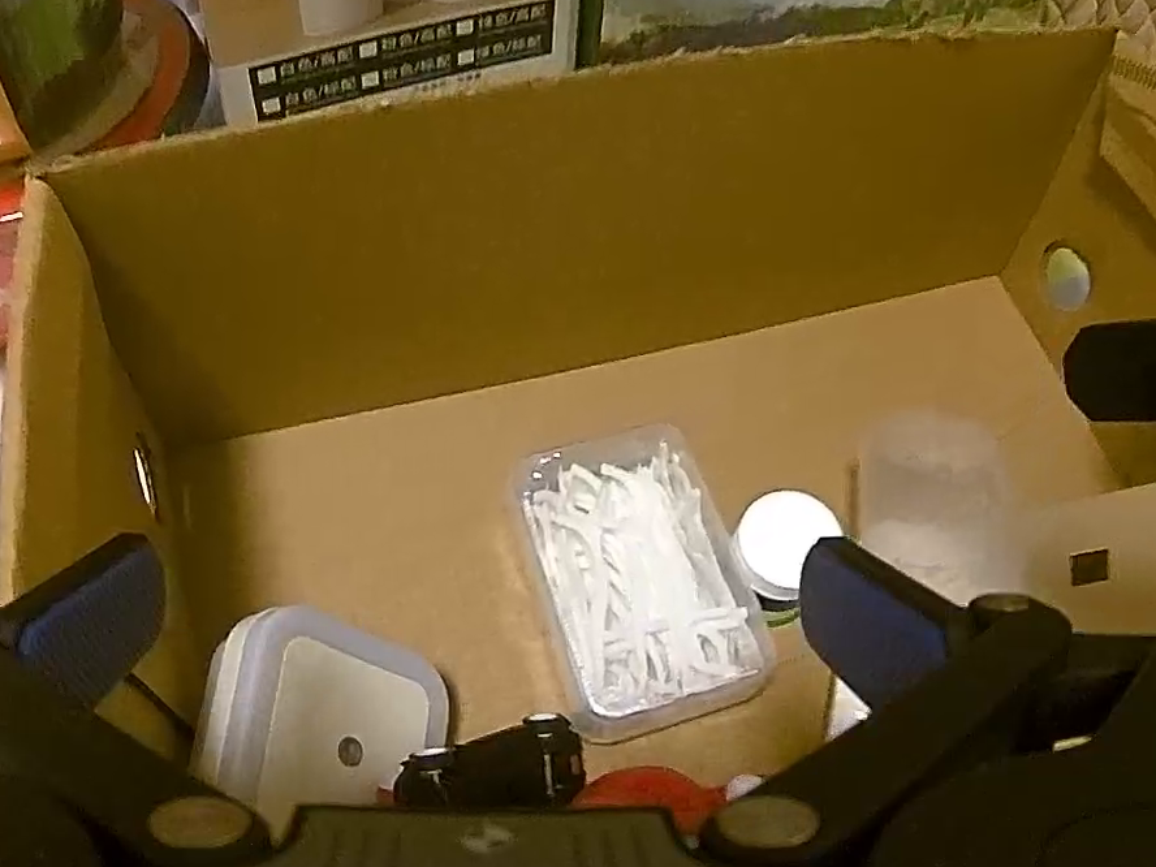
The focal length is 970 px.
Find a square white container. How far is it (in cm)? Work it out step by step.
Location: (634, 449)
Edge pixels: (544, 606), (735, 556)
Apparent size = √((735 − 544)² + (606 − 556)²) = 197 px
True size ≈ 5.6 cm
Depth = focal length × true size ÷ apparent size = 970 × 5.6 ÷ 197 = 27.6 cm
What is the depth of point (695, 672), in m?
0.243
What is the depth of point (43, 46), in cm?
25.1
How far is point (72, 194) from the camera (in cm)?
21.8
